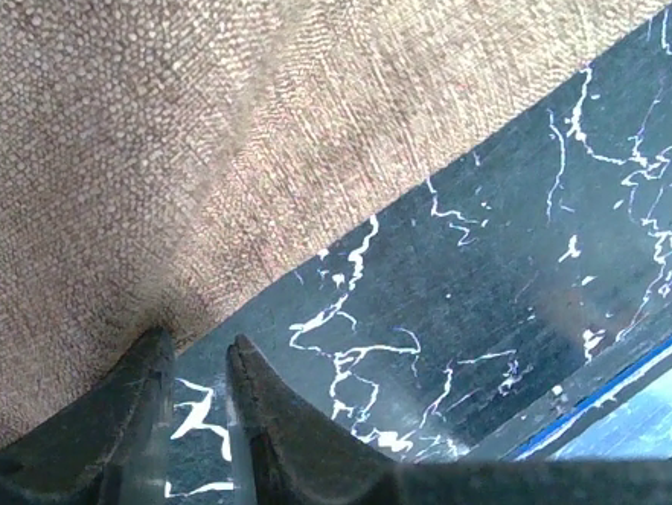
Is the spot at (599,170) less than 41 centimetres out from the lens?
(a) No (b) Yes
b
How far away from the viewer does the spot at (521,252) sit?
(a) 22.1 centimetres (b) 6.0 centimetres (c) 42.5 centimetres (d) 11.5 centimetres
a
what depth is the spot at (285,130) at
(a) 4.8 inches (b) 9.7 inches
a
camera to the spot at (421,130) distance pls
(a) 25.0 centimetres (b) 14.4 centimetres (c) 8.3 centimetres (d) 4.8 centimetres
b
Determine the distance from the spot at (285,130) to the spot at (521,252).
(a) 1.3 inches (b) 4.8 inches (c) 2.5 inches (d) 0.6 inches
b
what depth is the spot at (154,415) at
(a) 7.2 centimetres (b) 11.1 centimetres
b
